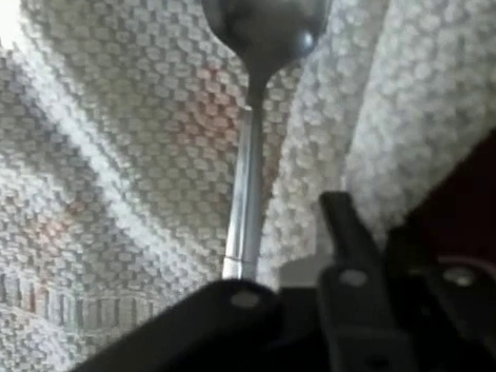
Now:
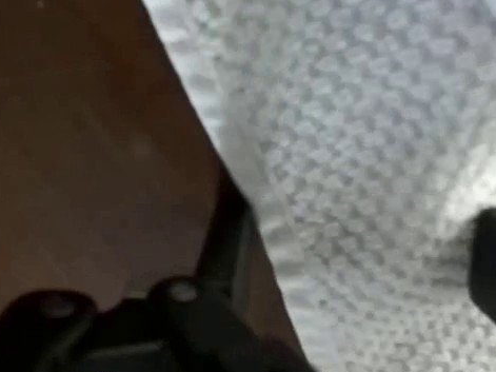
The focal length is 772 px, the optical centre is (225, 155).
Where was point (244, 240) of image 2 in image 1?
on the gripper
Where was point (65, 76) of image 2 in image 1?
out of view
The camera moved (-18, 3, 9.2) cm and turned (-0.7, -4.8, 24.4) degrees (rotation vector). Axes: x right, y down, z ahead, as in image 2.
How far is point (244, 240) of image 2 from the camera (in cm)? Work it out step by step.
Match in image 1: it moves with the camera, so can't triangulate
Depth ~ 14.7 cm
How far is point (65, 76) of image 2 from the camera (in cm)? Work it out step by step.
Match in image 1: out of view, so can't triangulate
Depth ~ 15.1 cm
